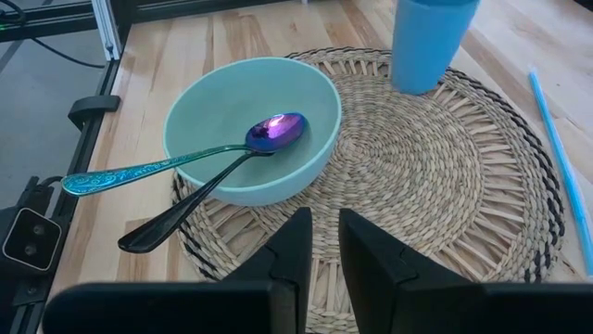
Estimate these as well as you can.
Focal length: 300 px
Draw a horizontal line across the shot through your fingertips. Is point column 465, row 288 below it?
Yes.
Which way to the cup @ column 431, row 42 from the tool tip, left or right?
From what I can see, right.
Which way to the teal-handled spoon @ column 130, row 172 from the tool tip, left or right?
From what I can see, left.
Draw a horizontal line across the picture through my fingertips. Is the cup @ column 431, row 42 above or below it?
The cup @ column 431, row 42 appears above the fingertips in the picture.
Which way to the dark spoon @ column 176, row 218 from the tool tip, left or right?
From what I can see, left.
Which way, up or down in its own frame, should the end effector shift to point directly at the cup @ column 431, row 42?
Go up.
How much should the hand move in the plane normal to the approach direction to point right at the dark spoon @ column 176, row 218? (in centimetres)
Move 8.0 cm left and 3.1 cm down.
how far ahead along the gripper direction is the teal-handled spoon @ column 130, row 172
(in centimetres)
The teal-handled spoon @ column 130, row 172: 9.2 cm.
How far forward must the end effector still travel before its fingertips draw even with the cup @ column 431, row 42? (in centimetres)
The cup @ column 431, row 42: 23.8 cm.
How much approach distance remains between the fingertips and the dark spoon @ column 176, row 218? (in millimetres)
Something like 53 mm.
